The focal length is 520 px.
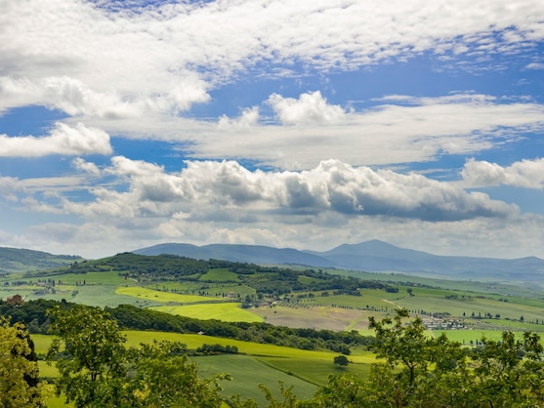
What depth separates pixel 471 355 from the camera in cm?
4414

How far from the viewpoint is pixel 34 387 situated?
159 ft

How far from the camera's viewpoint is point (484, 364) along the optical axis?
43145 mm

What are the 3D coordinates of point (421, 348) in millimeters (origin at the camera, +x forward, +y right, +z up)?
(43505, 12510, -12142)

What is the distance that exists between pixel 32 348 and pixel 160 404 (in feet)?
120

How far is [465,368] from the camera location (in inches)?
1718

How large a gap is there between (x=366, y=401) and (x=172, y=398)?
15632mm

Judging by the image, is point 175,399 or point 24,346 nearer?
point 175,399

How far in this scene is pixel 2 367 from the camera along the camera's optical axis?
4986 cm

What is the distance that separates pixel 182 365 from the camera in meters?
42.7

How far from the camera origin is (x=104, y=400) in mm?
41712

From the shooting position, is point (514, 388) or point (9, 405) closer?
point (514, 388)

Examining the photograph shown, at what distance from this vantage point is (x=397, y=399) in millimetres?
40154

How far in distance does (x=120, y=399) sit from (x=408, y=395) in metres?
23.5

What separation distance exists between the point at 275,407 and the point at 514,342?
74.0 feet

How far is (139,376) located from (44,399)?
1591cm

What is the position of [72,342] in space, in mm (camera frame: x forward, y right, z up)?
(45201, -17369, -12044)

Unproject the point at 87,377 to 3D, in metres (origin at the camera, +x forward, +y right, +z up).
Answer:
(46.30, -16.48, -15.47)

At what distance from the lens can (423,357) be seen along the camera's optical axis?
141 feet

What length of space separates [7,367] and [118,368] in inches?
486
